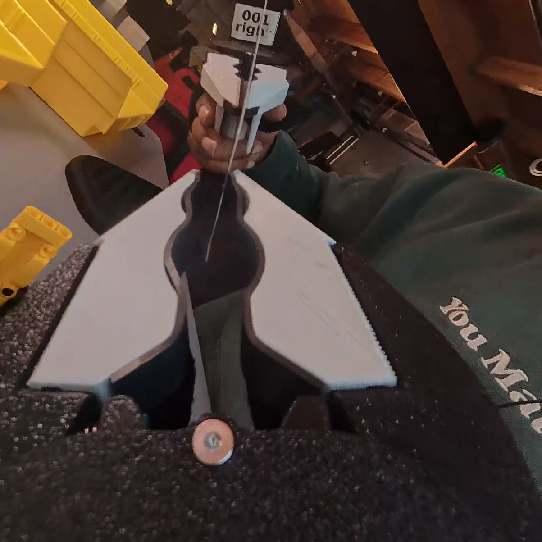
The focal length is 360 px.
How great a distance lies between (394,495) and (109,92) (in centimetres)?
45.6

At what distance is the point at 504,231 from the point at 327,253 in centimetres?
30.8

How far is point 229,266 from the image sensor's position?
0.41m

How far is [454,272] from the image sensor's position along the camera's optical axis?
33.6cm

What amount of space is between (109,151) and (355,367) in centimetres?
48.5

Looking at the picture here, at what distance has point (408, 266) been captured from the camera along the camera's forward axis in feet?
1.17

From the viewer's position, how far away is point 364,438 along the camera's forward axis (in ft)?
0.21

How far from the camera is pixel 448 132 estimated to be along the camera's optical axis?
5009 millimetres

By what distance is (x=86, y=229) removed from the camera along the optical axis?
0.31 meters

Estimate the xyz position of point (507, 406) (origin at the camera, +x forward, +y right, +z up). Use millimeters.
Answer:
(258, 140, -77)

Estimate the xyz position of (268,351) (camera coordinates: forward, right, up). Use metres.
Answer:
(0.074, -0.001, -0.015)

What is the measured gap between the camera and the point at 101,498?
0.162 feet

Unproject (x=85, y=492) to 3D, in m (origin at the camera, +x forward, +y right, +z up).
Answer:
(0.049, -0.024, -0.028)

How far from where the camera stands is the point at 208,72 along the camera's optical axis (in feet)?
0.72

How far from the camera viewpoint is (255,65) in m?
0.25
